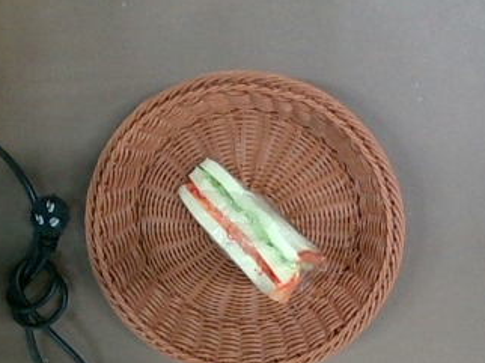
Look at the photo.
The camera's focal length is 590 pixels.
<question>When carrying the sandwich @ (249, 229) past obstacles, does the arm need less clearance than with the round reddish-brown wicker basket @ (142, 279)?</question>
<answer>yes</answer>
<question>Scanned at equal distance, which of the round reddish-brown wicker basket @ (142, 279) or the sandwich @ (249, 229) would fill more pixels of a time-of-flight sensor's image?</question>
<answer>the round reddish-brown wicker basket</answer>
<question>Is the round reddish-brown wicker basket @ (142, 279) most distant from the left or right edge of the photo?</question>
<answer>right</answer>
